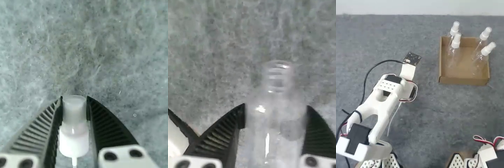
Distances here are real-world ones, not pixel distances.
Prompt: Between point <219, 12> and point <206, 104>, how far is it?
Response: 7.6 cm

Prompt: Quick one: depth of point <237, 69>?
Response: 12.4 cm

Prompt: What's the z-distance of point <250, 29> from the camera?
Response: 11.0 cm

